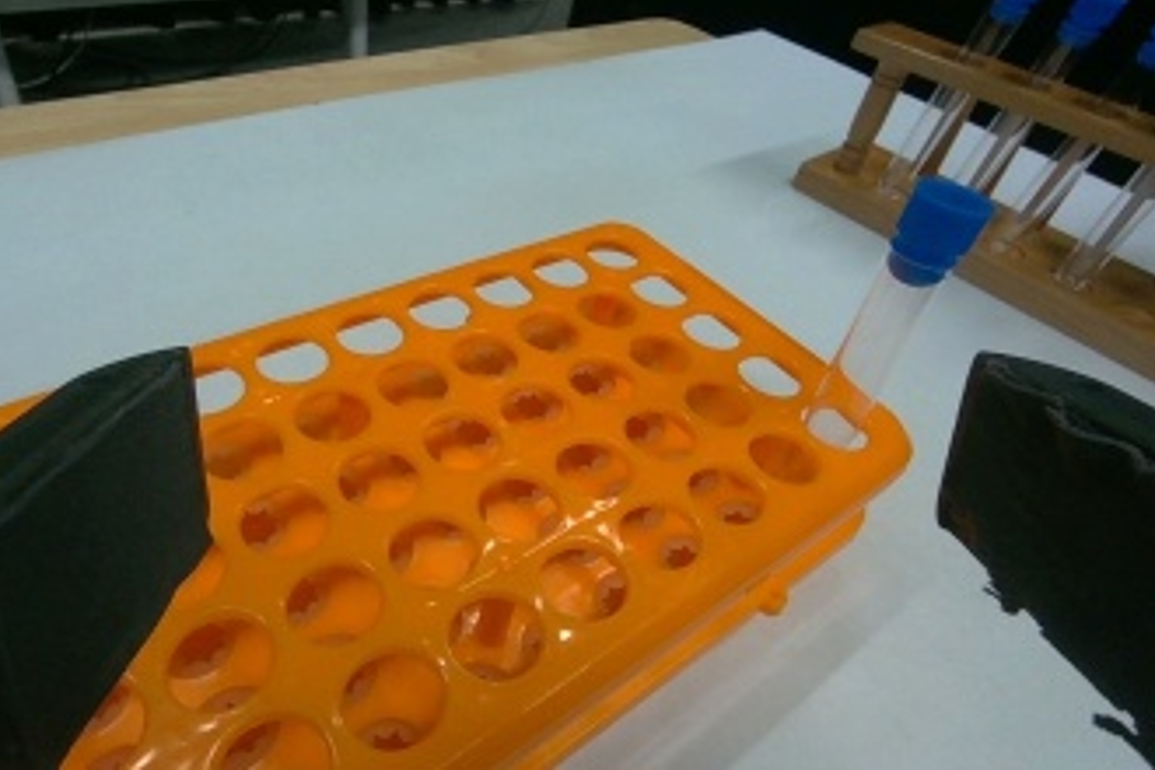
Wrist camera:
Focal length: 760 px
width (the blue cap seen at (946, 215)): 1.5cm
